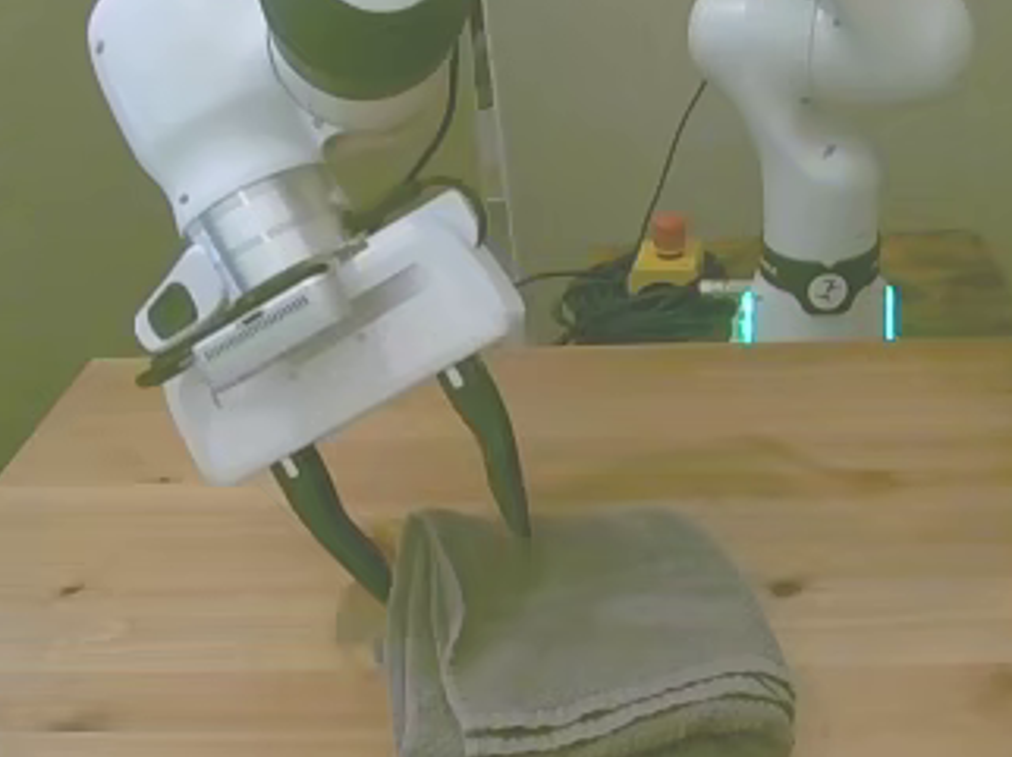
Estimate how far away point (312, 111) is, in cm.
63.9
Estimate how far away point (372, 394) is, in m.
0.646
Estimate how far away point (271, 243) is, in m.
0.615
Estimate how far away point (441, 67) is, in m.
0.582
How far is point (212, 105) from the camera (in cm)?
60.9
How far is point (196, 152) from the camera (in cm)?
61.3
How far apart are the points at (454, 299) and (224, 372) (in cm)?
13.7
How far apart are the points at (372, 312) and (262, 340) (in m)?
0.063
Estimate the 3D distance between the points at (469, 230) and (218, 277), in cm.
12.9
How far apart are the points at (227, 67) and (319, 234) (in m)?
0.093
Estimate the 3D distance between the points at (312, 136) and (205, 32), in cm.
7.1
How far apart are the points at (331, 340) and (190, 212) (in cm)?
9.4
